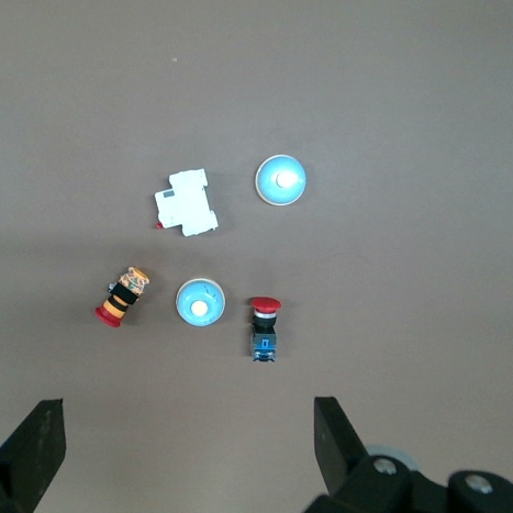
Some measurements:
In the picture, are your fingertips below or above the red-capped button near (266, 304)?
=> below
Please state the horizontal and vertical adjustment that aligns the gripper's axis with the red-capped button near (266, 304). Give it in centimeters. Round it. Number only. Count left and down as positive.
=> (-8, 5)
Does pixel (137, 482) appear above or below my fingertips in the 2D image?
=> below
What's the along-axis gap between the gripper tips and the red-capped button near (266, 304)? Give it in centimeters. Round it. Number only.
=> 37
